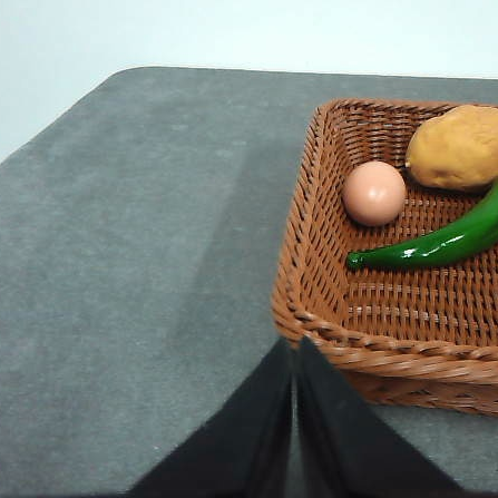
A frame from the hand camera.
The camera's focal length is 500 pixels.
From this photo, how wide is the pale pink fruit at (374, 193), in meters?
0.044
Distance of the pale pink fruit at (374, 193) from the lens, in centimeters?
33.6
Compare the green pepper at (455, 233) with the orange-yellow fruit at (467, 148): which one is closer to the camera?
green pepper
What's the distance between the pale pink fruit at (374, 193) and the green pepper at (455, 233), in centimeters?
5.8
